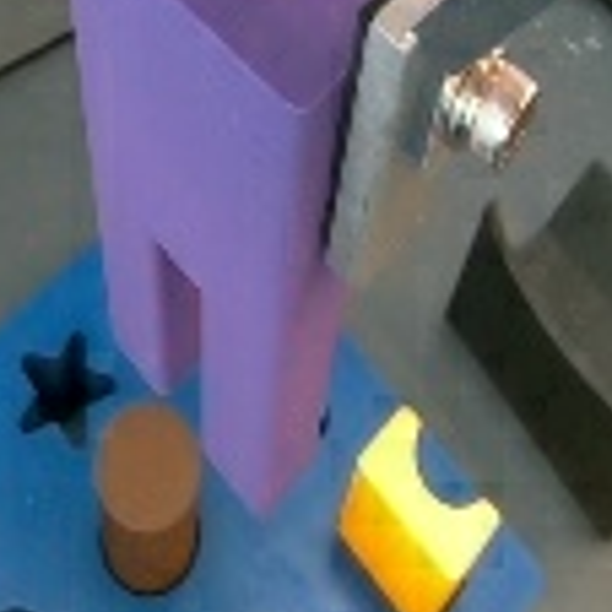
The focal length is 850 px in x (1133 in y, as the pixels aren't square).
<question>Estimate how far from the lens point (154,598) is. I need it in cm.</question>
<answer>35.0</answer>
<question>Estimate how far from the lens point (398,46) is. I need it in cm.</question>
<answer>11.0</answer>
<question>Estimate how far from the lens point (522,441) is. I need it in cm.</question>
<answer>46.4</answer>
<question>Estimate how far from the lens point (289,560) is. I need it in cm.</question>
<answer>36.6</answer>
